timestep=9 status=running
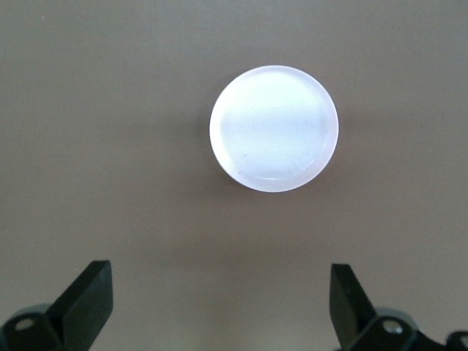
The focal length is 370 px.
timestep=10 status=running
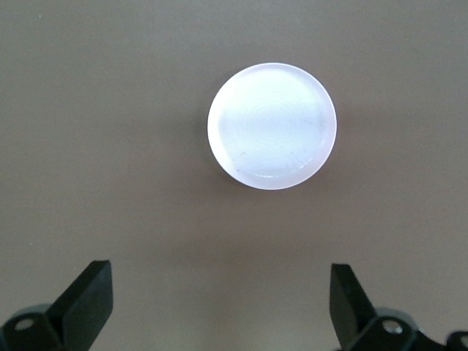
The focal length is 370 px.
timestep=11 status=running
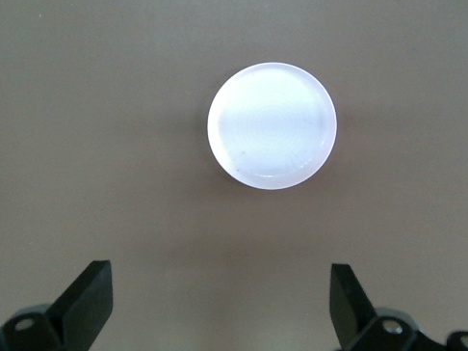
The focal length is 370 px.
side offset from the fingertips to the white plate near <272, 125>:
right 48 mm
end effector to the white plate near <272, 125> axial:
387 mm
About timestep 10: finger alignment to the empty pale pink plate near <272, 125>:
right 48 mm / up 31 mm
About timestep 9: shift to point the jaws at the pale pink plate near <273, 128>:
right 51 mm / up 26 mm
